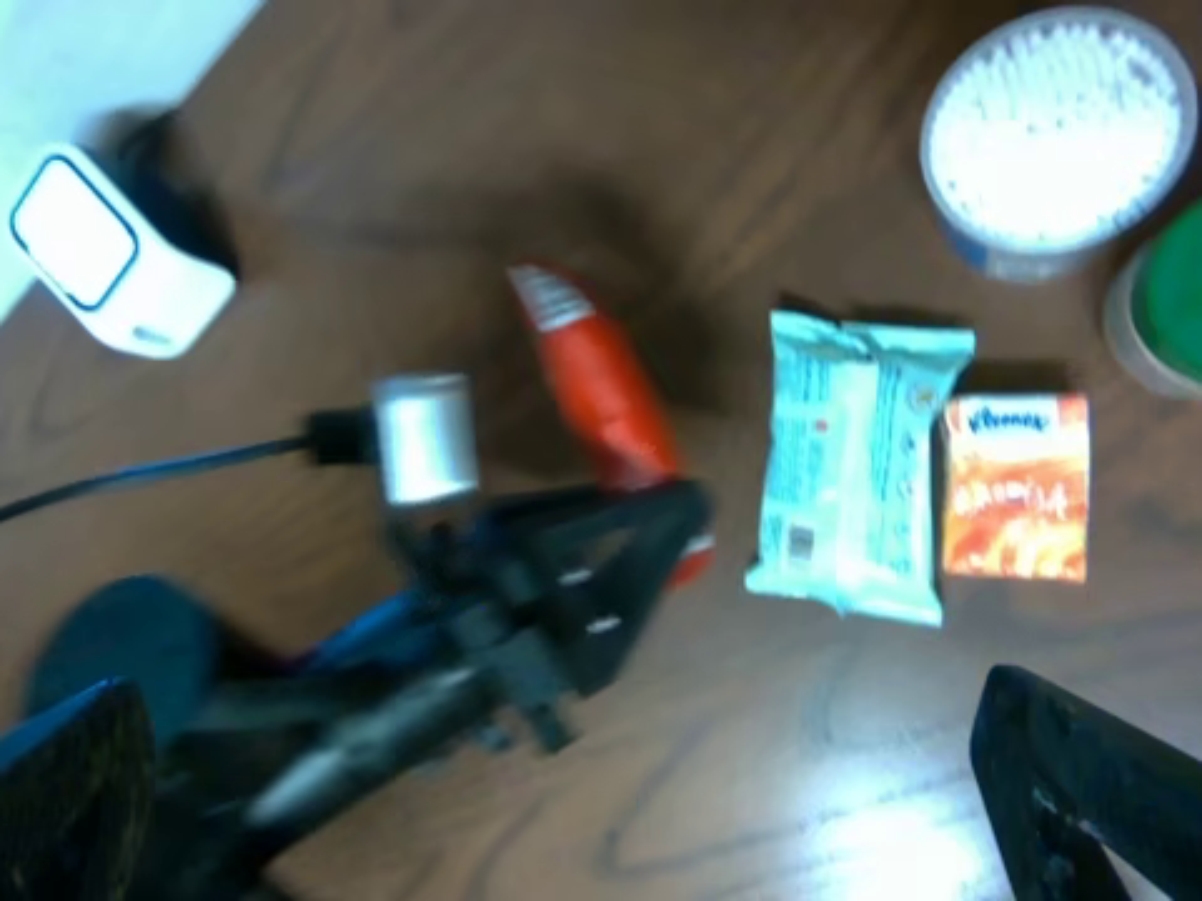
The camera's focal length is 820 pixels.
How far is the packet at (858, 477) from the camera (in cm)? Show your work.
Real size ≈ 12.8 cm
Opposite edges: (845, 611), (874, 327)
Size in the image = √((874 - 845)² + (611 - 327)²) = 285 px
Depth = focal length × real size / size in the image = 820 × 12.8 / 285 = 36.8 cm
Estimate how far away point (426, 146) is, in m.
0.485
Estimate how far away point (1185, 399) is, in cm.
32.2
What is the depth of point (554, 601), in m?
0.272
